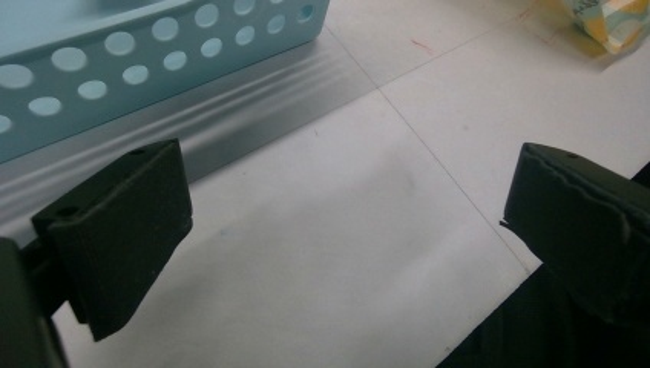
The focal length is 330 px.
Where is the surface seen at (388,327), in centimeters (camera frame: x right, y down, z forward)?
(2.4, 5.3, 12.3)

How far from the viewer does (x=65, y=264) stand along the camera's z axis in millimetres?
55

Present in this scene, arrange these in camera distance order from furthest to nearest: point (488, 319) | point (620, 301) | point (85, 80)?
point (488, 319) > point (85, 80) > point (620, 301)

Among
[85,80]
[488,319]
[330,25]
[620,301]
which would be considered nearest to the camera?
[620,301]

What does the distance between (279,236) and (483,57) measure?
154mm

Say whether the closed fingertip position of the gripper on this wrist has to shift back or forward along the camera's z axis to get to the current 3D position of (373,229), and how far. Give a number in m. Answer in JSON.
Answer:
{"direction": "forward", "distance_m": 0.029}

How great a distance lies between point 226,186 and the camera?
0.13m

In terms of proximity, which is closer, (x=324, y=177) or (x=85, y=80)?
(x=85, y=80)

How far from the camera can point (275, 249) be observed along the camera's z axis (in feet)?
0.42

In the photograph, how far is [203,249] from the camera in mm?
123

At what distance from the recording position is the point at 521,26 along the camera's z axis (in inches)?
8.12

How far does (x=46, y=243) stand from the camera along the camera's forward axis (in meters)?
0.05

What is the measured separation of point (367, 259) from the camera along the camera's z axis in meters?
0.13

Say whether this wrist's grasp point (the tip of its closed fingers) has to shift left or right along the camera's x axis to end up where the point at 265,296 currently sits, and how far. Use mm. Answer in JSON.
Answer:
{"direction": "left", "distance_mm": 26}

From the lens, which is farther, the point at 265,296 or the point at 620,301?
the point at 265,296

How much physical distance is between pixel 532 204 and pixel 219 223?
0.336ft

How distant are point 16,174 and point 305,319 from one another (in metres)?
0.12

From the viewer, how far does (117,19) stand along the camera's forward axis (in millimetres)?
97

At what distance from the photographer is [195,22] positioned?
0.375ft

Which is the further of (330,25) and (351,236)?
(330,25)

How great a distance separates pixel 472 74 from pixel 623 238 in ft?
0.47

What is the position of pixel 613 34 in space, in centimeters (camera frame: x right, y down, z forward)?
(17.3, -8.9, 19.8)

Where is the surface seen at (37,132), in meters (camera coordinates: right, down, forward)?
(-0.101, -0.018, 0.116)

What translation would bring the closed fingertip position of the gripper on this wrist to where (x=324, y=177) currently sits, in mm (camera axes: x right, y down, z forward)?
(-5, 2, 35)

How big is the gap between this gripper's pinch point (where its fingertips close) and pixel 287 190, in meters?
0.04

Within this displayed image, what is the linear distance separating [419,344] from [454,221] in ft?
0.17

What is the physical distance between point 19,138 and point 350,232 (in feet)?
0.40
